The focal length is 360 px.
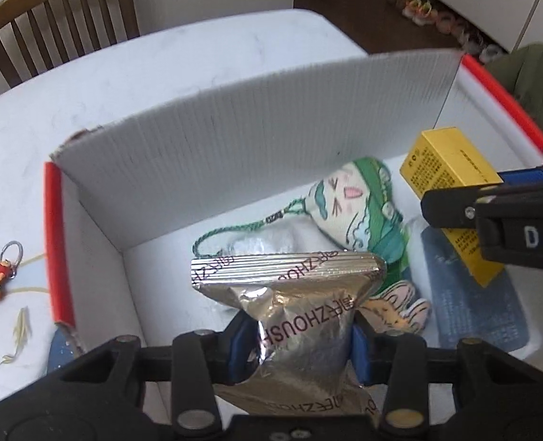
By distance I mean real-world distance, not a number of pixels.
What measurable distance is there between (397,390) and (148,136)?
172mm

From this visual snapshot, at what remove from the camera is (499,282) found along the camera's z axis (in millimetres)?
170

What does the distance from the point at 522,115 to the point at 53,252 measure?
271 millimetres

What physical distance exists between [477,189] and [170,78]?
33.8cm

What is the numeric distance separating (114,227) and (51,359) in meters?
0.113

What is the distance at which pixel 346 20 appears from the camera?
185.1cm

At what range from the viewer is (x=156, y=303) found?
0.231 meters

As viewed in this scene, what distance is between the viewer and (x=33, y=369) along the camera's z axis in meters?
0.205

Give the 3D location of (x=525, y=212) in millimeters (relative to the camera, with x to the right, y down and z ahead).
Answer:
(67, -3, 77)

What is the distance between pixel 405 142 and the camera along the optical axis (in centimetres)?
27.9

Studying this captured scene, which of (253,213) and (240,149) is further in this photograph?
(253,213)

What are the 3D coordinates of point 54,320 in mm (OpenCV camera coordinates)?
(-87, 38, 118)

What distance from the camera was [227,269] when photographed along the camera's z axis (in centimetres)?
15.3

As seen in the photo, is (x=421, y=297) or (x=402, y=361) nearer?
(x=402, y=361)

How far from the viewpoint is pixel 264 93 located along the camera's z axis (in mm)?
193

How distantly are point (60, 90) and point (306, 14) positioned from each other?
0.342 metres

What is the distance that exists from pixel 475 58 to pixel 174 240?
2115 millimetres

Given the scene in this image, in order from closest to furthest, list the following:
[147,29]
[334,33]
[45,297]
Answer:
[45,297], [334,33], [147,29]

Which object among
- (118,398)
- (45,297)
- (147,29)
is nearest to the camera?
(118,398)

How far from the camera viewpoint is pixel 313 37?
0.400 metres

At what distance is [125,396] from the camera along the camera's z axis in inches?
2.65

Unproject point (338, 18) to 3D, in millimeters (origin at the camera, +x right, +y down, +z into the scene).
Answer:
(378, -1217, 1857)
